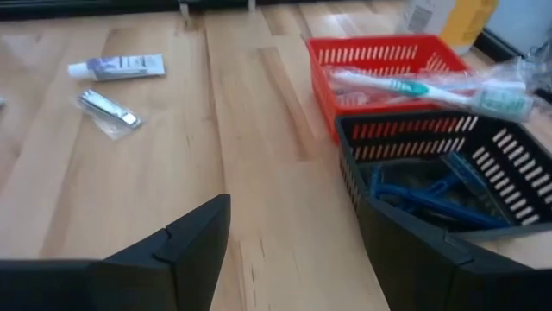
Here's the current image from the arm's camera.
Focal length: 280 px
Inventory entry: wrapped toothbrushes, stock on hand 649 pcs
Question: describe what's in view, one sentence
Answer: A wooden tabletop with a small tube and a plastic-wrapped metal item on the left, and a red and a black basket on the right holding a wrapped toothbrush and some blue items.

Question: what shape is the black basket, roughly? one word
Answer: Rectangular

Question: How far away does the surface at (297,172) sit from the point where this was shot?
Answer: Measured from the camera, the surface at (297,172) is 25.6 cm away.

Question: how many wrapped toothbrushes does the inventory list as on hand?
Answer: 649 pcs

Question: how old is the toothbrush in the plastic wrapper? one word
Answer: Unknown

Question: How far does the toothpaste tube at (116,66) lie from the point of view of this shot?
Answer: Along the camera's viewing axis, the toothpaste tube at (116,66) is 32.0 cm out.

